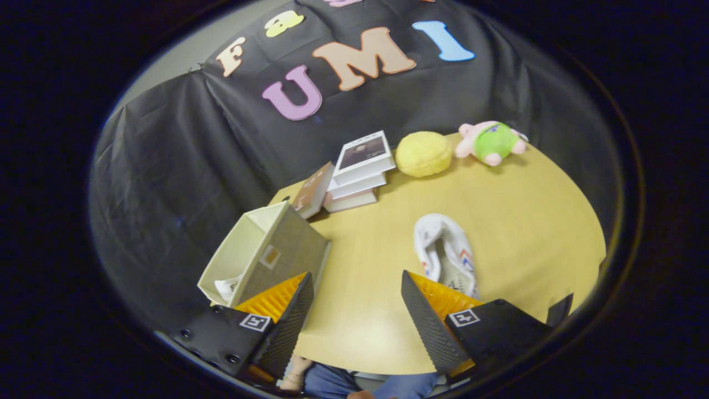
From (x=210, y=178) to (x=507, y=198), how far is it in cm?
131.5

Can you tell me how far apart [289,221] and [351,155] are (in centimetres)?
32.9

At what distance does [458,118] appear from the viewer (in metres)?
0.661

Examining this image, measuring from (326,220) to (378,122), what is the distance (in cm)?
61.6

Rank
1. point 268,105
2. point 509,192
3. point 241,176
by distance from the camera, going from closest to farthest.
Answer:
point 509,192, point 268,105, point 241,176

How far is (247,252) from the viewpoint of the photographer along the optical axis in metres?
0.416

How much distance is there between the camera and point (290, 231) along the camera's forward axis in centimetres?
34.4

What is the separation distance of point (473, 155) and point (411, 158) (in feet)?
0.731

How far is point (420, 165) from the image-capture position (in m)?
0.445

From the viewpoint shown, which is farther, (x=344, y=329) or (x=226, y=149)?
(x=226, y=149)

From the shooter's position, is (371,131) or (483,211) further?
(371,131)

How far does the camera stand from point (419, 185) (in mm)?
483

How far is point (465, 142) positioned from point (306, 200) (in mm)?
510

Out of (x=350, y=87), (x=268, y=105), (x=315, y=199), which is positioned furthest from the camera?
(x=268, y=105)

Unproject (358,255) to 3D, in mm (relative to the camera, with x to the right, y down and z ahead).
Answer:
(-1, 121, 384)

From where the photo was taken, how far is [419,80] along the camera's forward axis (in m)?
0.580

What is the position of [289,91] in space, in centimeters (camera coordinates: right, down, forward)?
(-37.3, -70.6, 73.2)

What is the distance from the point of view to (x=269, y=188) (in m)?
1.139

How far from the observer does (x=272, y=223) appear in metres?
0.310

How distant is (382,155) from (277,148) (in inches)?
31.94

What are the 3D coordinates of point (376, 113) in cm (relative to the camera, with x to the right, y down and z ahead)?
(8.3, -51.5, 76.6)

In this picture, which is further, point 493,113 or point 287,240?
point 493,113

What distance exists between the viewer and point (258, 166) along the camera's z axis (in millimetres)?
1066
